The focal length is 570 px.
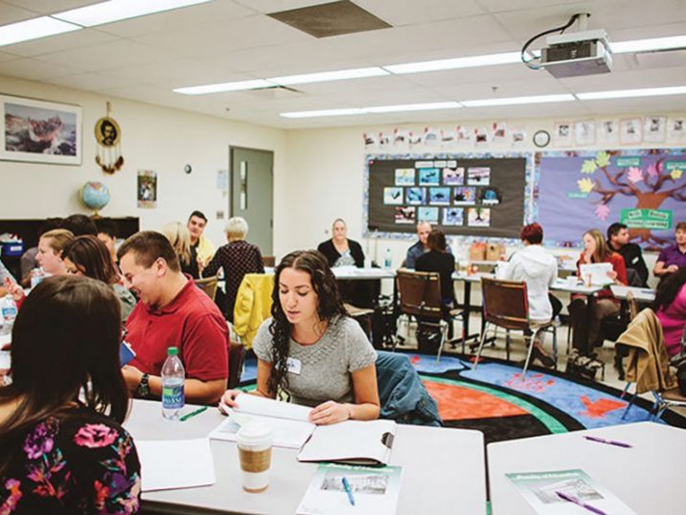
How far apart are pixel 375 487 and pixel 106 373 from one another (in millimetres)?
741

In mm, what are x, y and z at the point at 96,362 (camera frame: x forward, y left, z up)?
(1245, 529, -225)

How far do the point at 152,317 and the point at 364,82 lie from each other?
12.4ft

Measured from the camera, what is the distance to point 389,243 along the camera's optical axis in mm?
8620

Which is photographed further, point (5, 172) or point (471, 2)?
point (5, 172)

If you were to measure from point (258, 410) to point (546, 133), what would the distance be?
647cm

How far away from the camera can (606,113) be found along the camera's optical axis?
6.88 metres

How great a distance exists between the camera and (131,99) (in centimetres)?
692

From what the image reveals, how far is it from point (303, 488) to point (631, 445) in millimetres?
1070

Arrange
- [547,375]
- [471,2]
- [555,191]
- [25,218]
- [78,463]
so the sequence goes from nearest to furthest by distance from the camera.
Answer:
1. [78,463]
2. [471,2]
3. [547,375]
4. [25,218]
5. [555,191]

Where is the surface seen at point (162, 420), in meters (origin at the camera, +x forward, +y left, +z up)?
(1.98, 0.62, -0.56)

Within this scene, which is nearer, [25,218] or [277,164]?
[25,218]

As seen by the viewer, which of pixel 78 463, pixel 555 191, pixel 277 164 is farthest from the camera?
pixel 277 164

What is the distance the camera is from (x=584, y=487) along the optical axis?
153 centimetres

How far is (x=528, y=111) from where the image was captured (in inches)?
272

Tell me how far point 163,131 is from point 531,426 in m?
5.71

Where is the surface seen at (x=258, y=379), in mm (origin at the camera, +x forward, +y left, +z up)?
(2289, 334, -485)

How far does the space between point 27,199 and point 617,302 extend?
6075mm

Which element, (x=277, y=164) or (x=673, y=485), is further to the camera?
(x=277, y=164)

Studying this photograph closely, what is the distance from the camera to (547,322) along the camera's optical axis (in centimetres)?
512

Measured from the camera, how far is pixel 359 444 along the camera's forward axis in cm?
173

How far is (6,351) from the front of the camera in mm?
2707

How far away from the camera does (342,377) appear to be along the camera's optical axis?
216 centimetres
